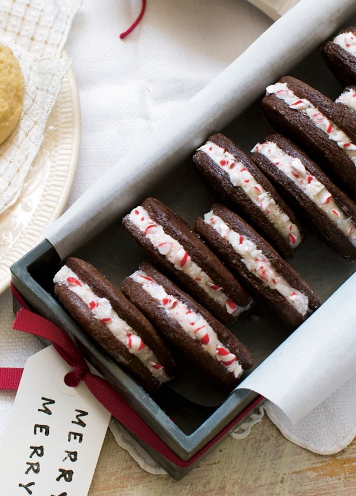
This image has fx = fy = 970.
the white cream filling at (x=112, y=321) length	61 millimetres.
the chocolate sandwich cookie at (x=188, y=326) measured length	60 millimetres.
